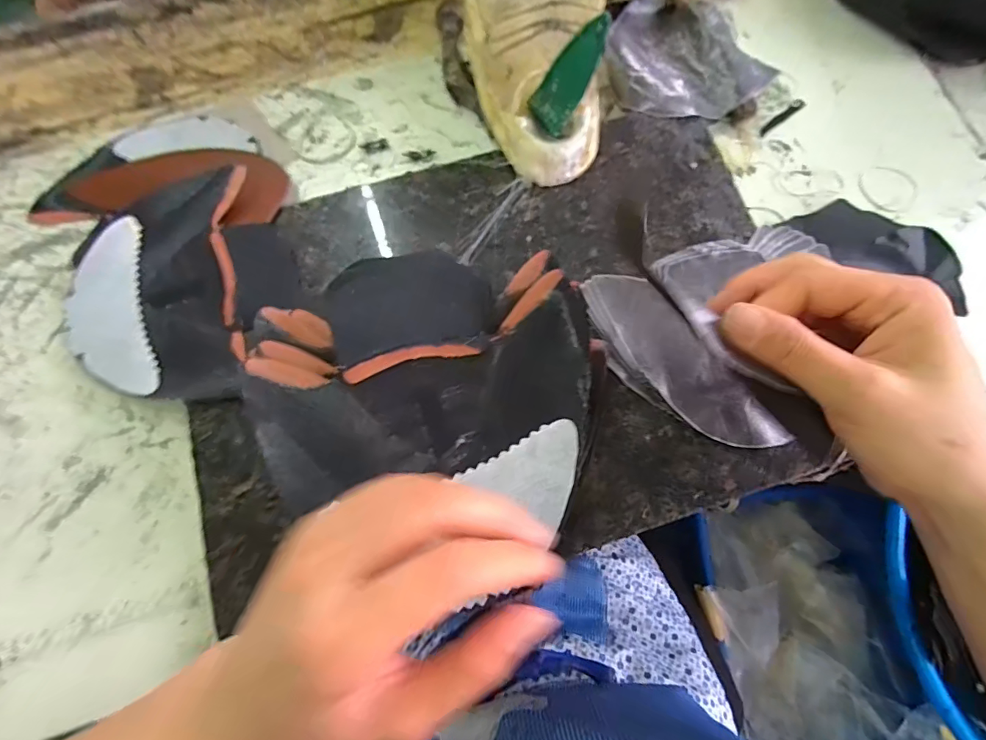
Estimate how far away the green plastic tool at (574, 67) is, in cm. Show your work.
Edge pixels: (604, 11), (552, 139)
Physical size parallel to the image plane: about 10.7 cm
Apparent size = sqrt((604 - 552)^2 + (139 - 11)^2) = 138 px
Focal length: about 470 px
Distance from the camera = focal length * physical size / apparent size = 470 * 10.7 / 138 = 36.4 cm
